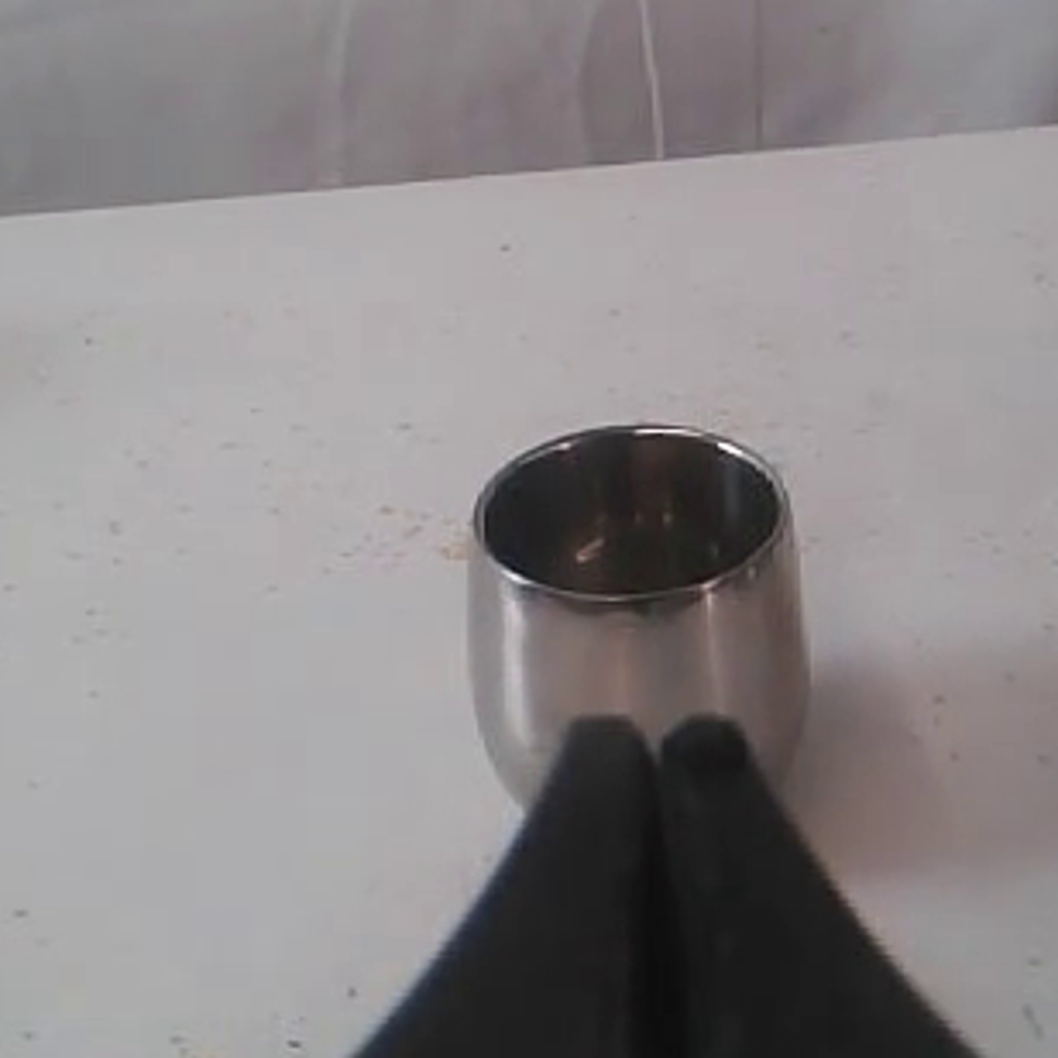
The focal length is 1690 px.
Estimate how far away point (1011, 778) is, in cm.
38.3
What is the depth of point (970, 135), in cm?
72.8
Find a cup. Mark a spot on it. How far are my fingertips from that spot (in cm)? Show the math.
Where the fingertips would meet: at (654, 841), depth ≈ 12.0 cm
Cup: at (630, 568), depth ≈ 38.6 cm
Ahead = object depth − fingertip depth = 38.6 − 12.0 = 26.6 cm
Right of the fingertips ≈ -0.2 cm
Down from the fingertips ≈ 0.9 cm
Distance = √(ahead² + right² + down²) = √(26.6² + (-0.2)² + 0.9²) = 26.6 cm
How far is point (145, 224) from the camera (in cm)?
72.6
